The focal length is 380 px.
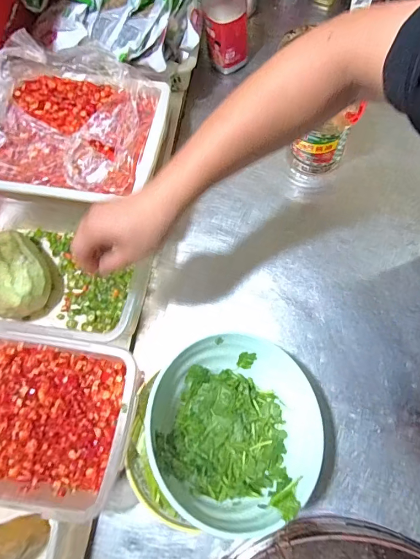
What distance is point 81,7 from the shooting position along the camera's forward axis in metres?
0.68

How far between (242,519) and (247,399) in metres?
0.14

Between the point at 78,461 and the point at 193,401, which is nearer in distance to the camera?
the point at 193,401

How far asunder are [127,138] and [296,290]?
38.0 centimetres

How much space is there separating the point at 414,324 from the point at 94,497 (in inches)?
21.80

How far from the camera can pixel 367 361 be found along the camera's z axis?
0.64 metres

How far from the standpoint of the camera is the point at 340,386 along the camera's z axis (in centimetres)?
62.4

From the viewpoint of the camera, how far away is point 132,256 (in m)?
0.43

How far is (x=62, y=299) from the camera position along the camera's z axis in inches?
27.31

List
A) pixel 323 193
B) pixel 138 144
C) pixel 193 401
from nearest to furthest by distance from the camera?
pixel 193 401, pixel 138 144, pixel 323 193

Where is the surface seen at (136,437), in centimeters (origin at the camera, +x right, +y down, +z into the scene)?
(-9.6, 21.2, 57.0)

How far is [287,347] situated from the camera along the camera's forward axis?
0.65 meters

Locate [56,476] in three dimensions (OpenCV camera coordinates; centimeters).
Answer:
(-20.9, 26.9, 59.4)

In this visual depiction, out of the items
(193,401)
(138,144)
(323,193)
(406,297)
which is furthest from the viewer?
(323,193)

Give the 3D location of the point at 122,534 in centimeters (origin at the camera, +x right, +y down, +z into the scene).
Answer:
(-12.1, 36.3, 61.4)

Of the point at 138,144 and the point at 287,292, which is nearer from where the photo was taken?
the point at 138,144

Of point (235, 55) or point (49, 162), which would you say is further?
point (235, 55)

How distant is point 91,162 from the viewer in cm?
59.8

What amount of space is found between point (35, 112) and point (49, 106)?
0.076ft

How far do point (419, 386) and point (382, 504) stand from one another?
18.0 cm

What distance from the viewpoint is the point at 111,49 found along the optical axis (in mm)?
667

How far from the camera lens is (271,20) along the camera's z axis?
2.837 feet

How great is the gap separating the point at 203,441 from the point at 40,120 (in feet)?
1.75
